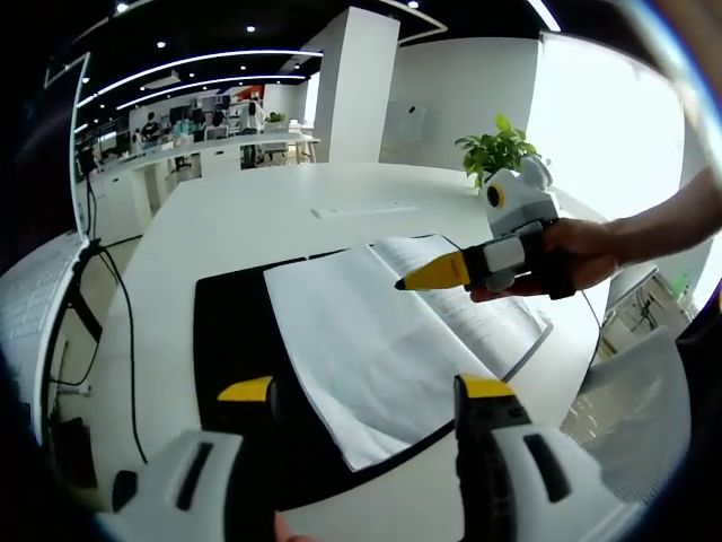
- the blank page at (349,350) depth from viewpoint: 0.25 m.
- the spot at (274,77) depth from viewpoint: 4.72 m.
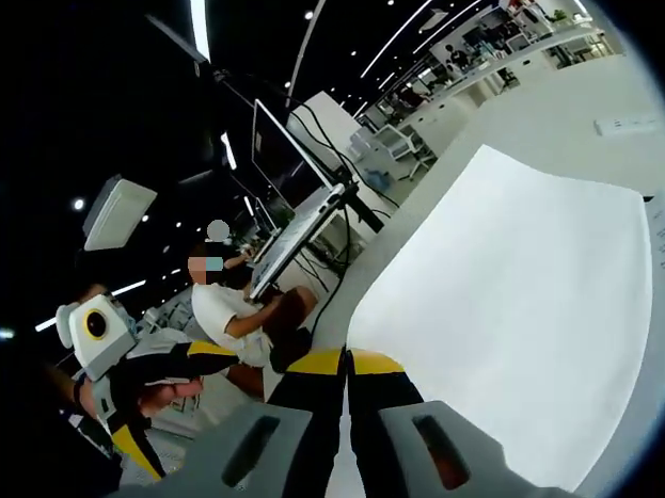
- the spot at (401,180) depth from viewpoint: 3.43 m.
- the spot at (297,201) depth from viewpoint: 0.60 m.
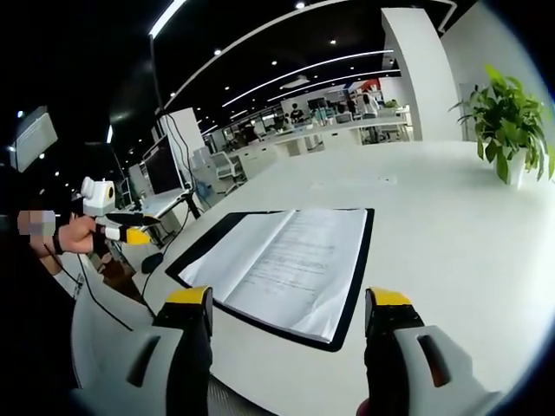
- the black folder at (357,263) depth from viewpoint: 0.27 m.
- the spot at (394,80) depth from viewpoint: 4.36 m.
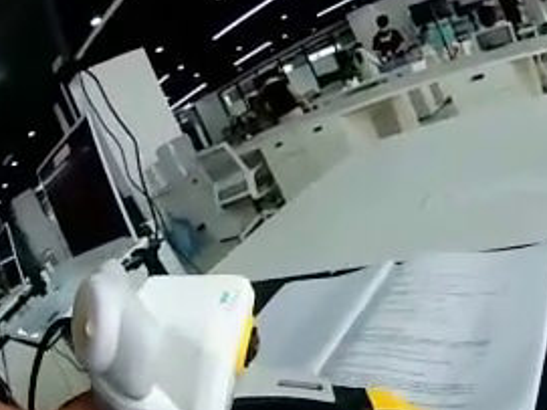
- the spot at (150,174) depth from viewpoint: 4.54 m.
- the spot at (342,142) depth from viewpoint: 2.77 m.
